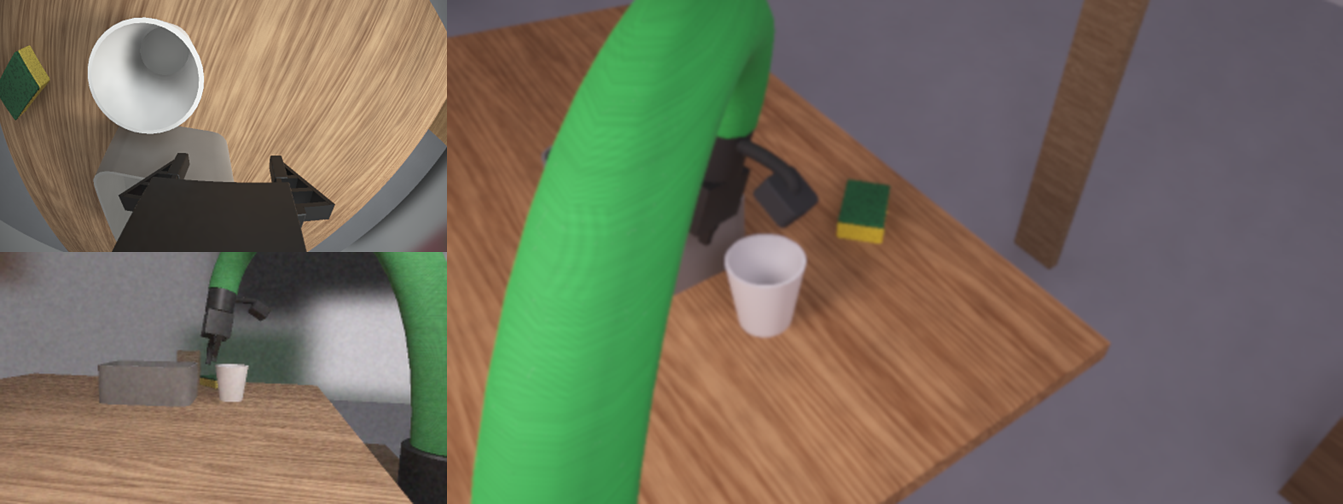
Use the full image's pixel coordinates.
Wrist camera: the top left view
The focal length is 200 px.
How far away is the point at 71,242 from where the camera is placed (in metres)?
0.452

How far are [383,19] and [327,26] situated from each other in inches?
3.71

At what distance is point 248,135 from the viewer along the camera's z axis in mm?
262

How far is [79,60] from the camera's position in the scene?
18.2 centimetres

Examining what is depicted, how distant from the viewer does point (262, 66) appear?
21.0 centimetres

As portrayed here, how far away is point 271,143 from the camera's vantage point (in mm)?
273

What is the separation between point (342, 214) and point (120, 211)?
1.758 feet

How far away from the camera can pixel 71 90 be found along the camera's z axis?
0.655ft

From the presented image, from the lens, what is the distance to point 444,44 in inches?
7.46

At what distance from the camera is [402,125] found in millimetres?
290

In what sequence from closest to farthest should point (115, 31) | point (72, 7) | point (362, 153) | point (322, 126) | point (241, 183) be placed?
1. point (241, 183)
2. point (115, 31)
3. point (72, 7)
4. point (322, 126)
5. point (362, 153)

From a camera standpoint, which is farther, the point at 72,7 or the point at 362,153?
the point at 362,153

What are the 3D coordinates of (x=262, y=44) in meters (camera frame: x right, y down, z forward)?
(0.040, -0.085, 0.196)

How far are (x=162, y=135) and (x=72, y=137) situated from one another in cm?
15.4

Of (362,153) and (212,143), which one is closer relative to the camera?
(212,143)

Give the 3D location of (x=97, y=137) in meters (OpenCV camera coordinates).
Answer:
(-0.174, 0.017, 0.242)

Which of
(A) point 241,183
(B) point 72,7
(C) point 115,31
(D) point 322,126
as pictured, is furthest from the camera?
(D) point 322,126

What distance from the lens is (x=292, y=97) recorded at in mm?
235

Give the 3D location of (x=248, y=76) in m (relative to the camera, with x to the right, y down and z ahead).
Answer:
(0.027, -0.054, 0.215)

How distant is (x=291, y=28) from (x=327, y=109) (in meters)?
0.127

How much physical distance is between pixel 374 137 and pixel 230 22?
1.043 ft

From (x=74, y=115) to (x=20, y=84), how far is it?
0.295 feet
